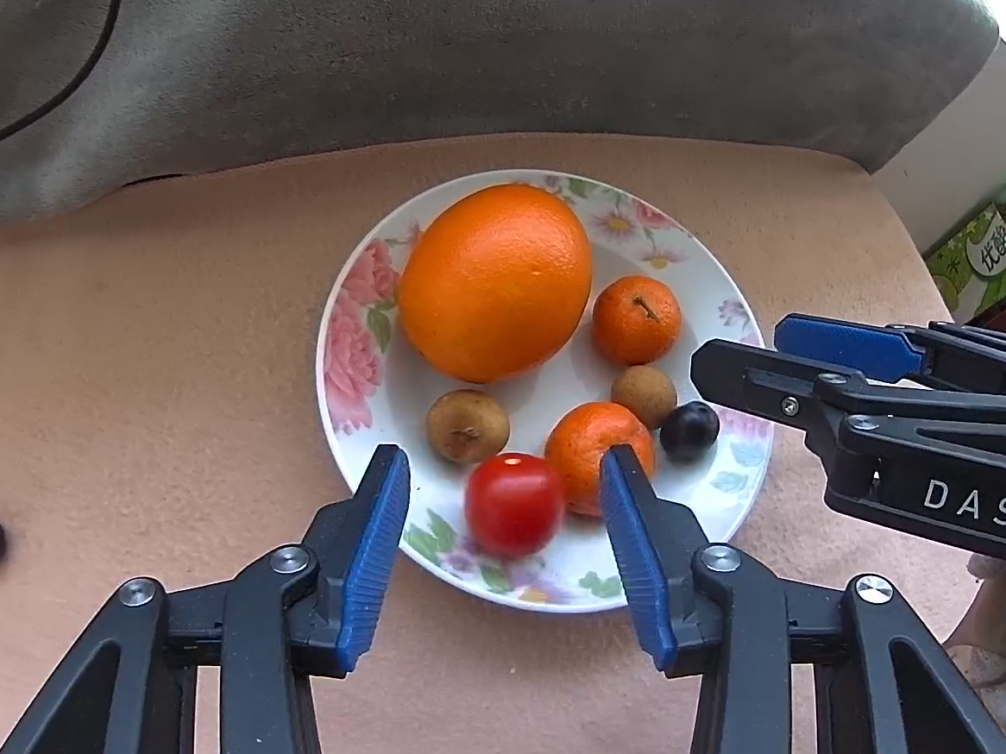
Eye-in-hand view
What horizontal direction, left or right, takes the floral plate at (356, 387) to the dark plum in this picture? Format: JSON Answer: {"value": "right"}
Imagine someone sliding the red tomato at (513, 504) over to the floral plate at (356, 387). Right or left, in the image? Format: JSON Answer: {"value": "left"}
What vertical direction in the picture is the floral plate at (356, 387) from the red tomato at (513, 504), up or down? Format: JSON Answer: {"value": "up"}
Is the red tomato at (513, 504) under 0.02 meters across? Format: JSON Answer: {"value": false}
